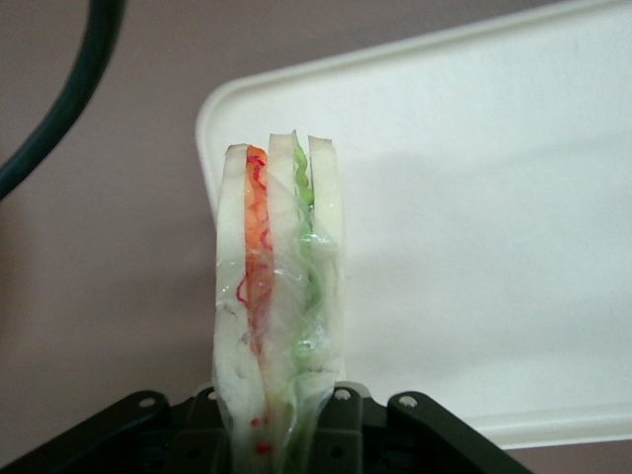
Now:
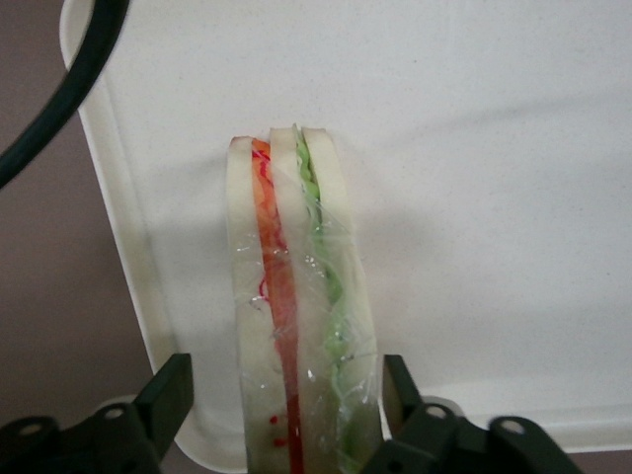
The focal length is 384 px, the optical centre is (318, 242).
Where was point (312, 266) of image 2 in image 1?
moved
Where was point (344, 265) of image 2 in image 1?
moved
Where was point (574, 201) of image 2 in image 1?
[581, 239]
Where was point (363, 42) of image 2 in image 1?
[416, 130]
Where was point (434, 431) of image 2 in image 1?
on the gripper
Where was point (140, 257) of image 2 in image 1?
hidden
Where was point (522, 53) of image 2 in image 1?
[533, 134]
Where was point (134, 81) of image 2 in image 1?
hidden
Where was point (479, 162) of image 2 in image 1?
[506, 212]
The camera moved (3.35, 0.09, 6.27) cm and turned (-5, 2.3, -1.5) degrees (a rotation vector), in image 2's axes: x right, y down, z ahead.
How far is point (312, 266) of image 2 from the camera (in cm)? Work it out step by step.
Match in image 1: it moved, so can't triangulate
Depth ≈ 13.8 cm
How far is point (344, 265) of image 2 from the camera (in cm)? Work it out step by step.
Match in image 1: it moved, so can't triangulate
Depth ≈ 13.9 cm
